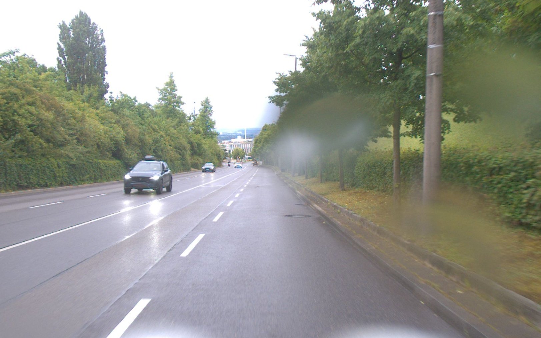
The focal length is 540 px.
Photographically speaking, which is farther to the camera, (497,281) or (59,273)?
(59,273)

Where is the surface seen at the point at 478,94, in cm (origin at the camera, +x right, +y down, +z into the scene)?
(449, -153, 1164)

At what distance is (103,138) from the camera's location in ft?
134

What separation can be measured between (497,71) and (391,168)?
4.66m

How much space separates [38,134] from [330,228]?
69.8 ft

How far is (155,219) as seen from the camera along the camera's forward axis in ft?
50.6

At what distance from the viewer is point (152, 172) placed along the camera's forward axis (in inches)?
1122

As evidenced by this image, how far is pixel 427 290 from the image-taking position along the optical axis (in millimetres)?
6434

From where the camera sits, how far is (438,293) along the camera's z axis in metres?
6.12

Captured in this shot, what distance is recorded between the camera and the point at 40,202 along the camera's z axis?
2087 cm

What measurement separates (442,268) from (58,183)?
26748 mm

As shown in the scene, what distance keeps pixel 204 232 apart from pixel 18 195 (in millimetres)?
15279

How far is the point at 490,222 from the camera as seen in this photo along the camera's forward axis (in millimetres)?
9503

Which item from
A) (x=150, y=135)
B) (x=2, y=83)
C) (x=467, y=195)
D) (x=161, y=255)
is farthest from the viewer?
(x=150, y=135)

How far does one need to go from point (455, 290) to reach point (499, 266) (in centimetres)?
79

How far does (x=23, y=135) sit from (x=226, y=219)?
51.2ft

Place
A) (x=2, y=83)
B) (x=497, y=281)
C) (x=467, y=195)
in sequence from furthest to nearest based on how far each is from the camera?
(x=2, y=83)
(x=467, y=195)
(x=497, y=281)

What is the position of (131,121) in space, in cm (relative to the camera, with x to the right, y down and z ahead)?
(-1309, -430, 5069)

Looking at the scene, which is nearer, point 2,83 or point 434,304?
point 434,304

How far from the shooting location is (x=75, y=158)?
3294 centimetres

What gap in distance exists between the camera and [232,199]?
82.1ft

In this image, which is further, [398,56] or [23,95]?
[23,95]

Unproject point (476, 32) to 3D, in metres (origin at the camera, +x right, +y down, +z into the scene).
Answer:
(5.11, -3.23, 13.39)
